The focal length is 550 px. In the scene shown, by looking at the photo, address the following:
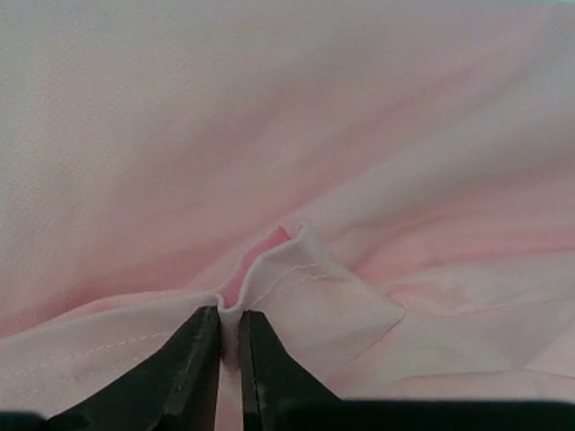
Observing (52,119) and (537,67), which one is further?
(537,67)

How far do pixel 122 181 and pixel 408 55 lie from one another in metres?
0.097

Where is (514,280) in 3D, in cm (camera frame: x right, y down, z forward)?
(7.5, 2.2, 18.6)

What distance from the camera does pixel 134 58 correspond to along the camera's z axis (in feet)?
0.532

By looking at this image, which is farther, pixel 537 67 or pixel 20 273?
pixel 537 67

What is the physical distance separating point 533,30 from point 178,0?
0.112 meters

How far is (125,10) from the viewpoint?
16.5 centimetres

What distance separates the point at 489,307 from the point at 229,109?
4.15 inches

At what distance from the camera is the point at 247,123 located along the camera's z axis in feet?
0.556

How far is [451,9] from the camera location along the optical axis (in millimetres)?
182

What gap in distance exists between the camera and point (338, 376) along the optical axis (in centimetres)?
17.8

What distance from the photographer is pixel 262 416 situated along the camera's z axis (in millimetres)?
74

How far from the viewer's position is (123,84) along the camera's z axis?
0.161m

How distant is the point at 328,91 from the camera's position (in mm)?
175

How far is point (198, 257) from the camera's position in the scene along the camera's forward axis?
0.559 feet

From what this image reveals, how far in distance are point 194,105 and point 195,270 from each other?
1.97 inches

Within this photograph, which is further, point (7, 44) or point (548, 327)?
point (548, 327)

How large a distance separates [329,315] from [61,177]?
9.0 cm

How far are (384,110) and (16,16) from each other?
0.115 metres

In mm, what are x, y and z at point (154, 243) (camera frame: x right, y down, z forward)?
(-41, 9, 167)

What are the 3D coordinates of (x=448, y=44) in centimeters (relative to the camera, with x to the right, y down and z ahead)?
(5.0, -5.3, 18.1)
